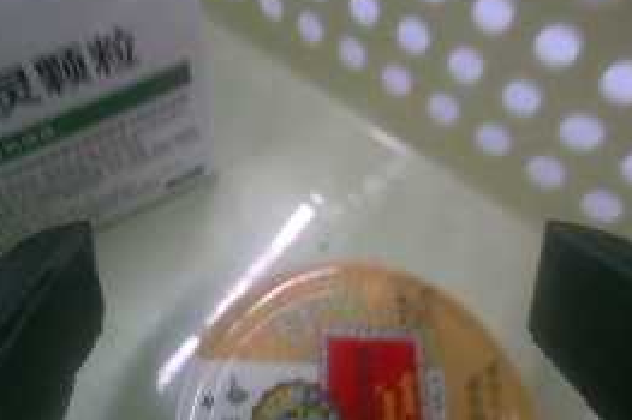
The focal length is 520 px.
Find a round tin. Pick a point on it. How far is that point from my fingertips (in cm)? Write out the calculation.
Where the fingertips would meet: at (306, 248), depth ≈ 11.4 cm
Round tin: at (356, 399), depth ≈ 10.0 cm
Forward = object depth − fingertip depth = 10.0 − 11.4 = -1.4 cm
Right of the fingertips ≈ 0.9 cm
Down from the fingertips ≈ 2.8 cm
Distance = √(forward² + right² + down²) = √((-1.4)² + 0.9² + 2.8²) = 3.3 cm
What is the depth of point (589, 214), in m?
0.131
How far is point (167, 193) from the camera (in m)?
0.145
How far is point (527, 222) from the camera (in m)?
0.146
